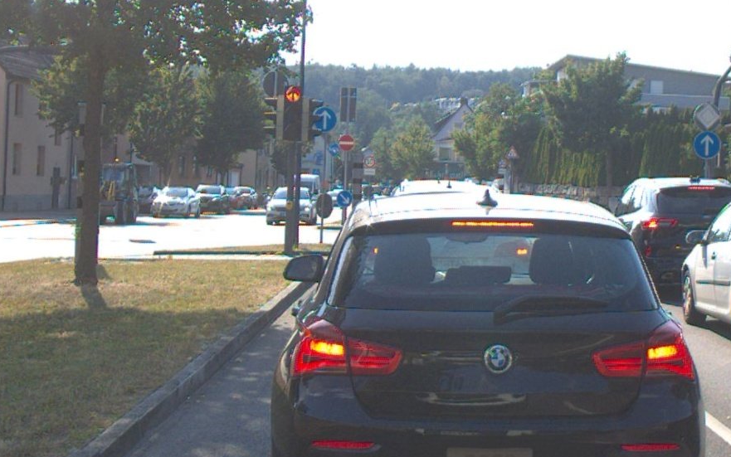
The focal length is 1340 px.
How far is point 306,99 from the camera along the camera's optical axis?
28.9 meters

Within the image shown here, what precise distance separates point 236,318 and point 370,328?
360 inches

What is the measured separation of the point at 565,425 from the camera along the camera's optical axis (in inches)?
191

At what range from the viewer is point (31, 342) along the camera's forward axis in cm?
1196

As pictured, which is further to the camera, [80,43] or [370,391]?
[80,43]

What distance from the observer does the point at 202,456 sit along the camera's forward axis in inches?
296

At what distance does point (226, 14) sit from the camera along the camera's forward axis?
52.7ft

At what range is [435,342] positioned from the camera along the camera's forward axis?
16.0 feet

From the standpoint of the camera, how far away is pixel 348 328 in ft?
16.5

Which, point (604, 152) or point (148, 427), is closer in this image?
point (148, 427)

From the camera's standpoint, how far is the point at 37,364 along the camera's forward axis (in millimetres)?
10251

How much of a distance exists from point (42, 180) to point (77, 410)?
60734 millimetres

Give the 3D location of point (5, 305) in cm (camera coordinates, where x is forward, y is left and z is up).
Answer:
(1484, 391, -80)

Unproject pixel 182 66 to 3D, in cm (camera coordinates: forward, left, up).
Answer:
(1673, 227, 192)

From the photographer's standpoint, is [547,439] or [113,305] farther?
[113,305]

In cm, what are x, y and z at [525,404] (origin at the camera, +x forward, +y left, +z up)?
(484, -58, -60)

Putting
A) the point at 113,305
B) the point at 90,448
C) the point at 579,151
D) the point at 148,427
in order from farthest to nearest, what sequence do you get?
1. the point at 579,151
2. the point at 113,305
3. the point at 148,427
4. the point at 90,448

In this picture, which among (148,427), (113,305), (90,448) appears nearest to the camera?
(90,448)

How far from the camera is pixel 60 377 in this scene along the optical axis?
9474 mm

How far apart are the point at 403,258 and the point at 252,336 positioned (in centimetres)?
706

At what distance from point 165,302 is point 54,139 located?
179 ft

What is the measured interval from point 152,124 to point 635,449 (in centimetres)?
7271

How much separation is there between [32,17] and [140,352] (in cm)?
594
